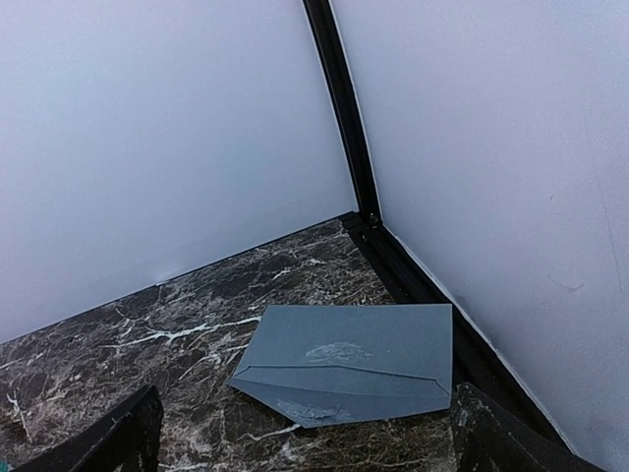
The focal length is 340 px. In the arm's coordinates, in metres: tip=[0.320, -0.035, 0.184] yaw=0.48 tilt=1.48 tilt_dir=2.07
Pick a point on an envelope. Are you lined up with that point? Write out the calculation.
Envelope: at (326, 366)
Spot straight below the gripper: below the picture
Gap right in the picture: about -0.026 m
Gap up in the picture: about 0.149 m
Picture right, in the arm's axes = (cos(yaw), sin(yaw)) = (cos(0.48), sin(0.48)) = (0.887, 0.462)
Picture up, in the arm's axes = (-sin(yaw), cos(yaw)) = (-0.462, 0.887)
Move = gap right * picture right + gap up * picture up = -0.026 * (0.887, 0.462) + 0.149 * (-0.462, 0.887) = (-0.092, 0.120) m
New position = tip + move = (0.320, -0.035) + (-0.092, 0.120) = (0.228, 0.085) m
Distance to move = sqrt((-0.092)^2 + 0.120^2) = 0.151 m
Lined up (within 0.02 m)? 0.151 >= 0.02, so no
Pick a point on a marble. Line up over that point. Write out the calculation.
Marble: at (178, 334)
Spot straight below the gripper: below the picture
Gap right in the picture: about -0.225 m
Gap up in the picture: about 0.235 m
Picture right, in the arm's axes = (cos(yaw), sin(yaw)) = (cos(0.48), sin(0.48)) = (0.887, 0.462)
Picture up, in the arm's axes = (-sin(yaw), cos(yaw)) = (-0.462, 0.887)
Move = gap right * picture right + gap up * picture up = -0.225 * (0.887, 0.462) + 0.235 * (-0.462, 0.887) = (-0.308, 0.104) m
New position = tip + move = (0.320, -0.035) + (-0.308, 0.104) = (0.012, 0.069) m
Distance to move = sqrt((-0.308)^2 + 0.104^2) = 0.325 m
Lined up before the move (within 0.02 m)? 0.325 >= 0.02, so no
